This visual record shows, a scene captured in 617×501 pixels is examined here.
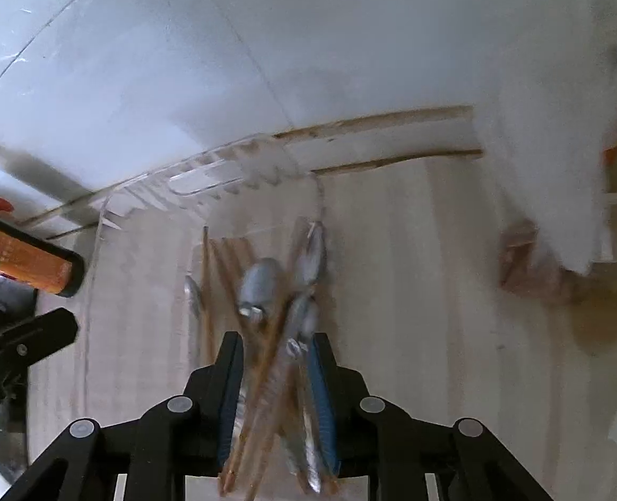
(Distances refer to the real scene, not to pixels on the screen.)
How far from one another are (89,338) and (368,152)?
0.337 meters

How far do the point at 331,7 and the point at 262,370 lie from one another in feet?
0.765

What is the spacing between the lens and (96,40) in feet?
0.450

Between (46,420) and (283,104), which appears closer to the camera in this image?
(283,104)

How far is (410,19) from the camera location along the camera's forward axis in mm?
145

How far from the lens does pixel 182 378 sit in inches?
9.66

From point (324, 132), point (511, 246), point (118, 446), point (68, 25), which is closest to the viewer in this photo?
point (118, 446)

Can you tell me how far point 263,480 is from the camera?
0.198 metres

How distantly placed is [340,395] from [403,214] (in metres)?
0.181

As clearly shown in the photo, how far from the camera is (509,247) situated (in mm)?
202

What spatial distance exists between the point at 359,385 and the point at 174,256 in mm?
250

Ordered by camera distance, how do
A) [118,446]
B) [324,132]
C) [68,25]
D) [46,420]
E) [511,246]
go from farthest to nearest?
[46,420]
[324,132]
[511,246]
[68,25]
[118,446]

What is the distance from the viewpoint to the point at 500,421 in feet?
0.559

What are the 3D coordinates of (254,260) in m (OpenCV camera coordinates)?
(-0.043, 0.008, 0.262)

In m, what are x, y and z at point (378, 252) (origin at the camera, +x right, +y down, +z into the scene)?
(0.051, 0.001, 0.236)

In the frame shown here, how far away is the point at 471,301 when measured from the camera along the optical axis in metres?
0.204

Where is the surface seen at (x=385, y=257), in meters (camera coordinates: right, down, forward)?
(0.056, 0.005, 0.233)

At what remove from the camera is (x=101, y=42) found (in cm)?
14.0

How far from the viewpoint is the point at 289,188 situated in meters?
0.276

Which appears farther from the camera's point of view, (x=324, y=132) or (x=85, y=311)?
(x=85, y=311)

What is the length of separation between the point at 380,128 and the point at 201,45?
0.137m

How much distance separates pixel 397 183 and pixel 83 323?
353 millimetres

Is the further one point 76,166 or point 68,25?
point 76,166
